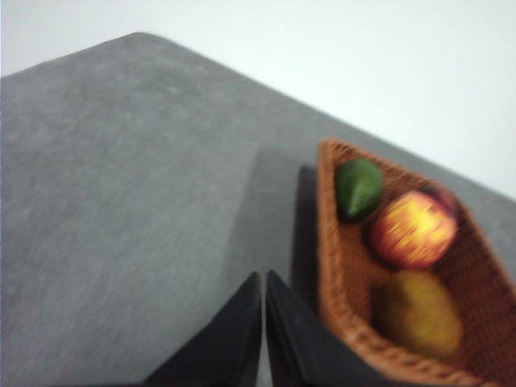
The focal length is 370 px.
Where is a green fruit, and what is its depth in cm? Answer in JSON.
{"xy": [359, 187], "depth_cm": 37.7}
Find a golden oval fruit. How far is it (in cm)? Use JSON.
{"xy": [419, 314], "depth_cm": 26.3}
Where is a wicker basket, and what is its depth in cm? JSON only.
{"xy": [332, 242], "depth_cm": 27.2}
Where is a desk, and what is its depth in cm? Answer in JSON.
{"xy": [121, 201], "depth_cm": 30.2}
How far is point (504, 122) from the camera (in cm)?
70.6
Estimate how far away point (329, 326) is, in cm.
21.7
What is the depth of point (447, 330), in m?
0.261
